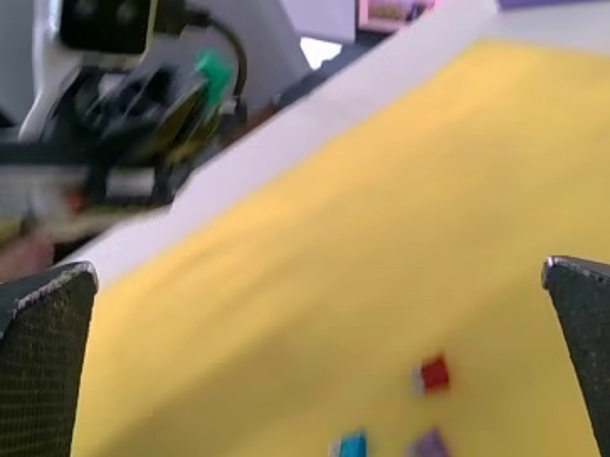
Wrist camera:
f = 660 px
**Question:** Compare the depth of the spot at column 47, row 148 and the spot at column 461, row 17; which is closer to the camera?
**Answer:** The spot at column 47, row 148.

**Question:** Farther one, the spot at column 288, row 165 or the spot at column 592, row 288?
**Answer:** The spot at column 288, row 165.

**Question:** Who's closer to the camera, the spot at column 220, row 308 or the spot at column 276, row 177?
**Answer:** The spot at column 220, row 308.

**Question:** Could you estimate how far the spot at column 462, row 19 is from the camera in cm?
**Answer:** About 67.9 cm.

